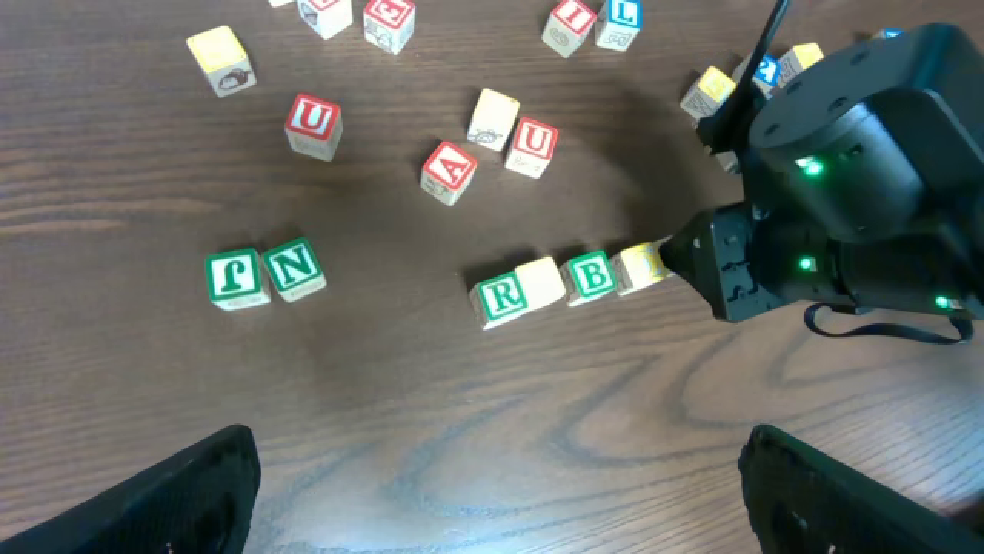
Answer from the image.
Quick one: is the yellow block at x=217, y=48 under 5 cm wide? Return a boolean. true
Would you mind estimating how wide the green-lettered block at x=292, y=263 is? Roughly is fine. 3 cm
